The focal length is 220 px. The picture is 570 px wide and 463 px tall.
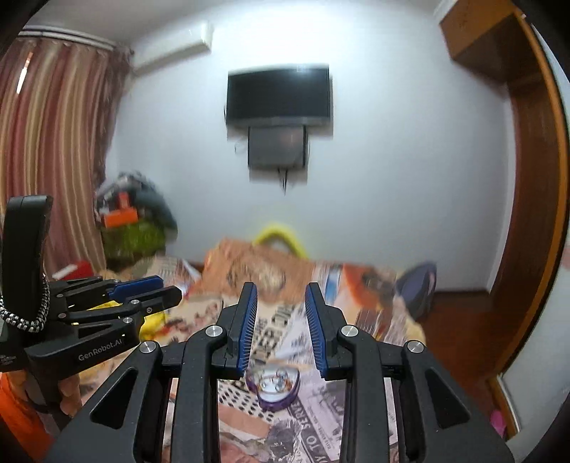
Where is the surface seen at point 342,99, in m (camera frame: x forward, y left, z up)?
(1.260, -0.443, 0.934)

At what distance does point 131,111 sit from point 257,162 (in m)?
1.508

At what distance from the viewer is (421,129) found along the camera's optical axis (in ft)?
3.903

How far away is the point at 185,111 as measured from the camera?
149.1 centimetres

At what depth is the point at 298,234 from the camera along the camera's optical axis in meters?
1.599

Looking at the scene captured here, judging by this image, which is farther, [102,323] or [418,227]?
[418,227]

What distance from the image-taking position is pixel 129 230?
1384 millimetres

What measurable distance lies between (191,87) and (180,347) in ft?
6.493

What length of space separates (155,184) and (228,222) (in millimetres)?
803

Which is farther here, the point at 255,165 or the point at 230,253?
the point at 255,165

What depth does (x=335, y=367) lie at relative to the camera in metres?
0.064

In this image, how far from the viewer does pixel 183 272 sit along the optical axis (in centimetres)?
108.9

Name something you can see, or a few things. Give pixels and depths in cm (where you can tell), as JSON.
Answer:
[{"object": "box", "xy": [277, 386], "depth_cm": 33.2}, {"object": "wall TV", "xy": [279, 96], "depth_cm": 127.7}, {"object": "striped curtain", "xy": [53, 142]}]

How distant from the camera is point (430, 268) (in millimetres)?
1234

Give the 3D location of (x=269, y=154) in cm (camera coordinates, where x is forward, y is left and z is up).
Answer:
(140.1, 5.4, 54.3)

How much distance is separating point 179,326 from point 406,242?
1.543m

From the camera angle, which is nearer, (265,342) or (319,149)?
(265,342)

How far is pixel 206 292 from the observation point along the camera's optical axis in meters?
0.728
